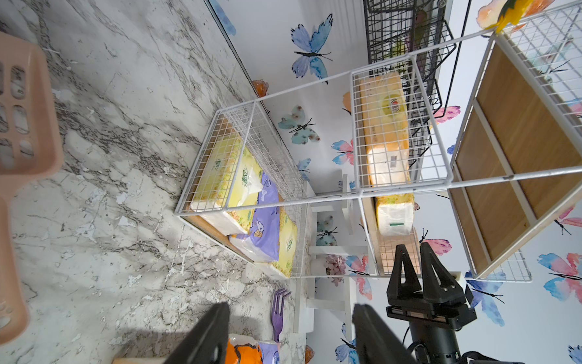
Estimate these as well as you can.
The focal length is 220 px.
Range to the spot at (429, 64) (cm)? 45 centimeters
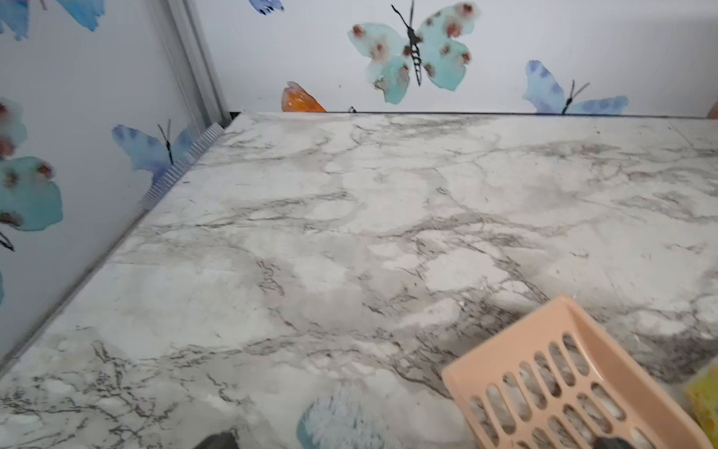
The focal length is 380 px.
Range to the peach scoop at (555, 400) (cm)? 18 centimeters
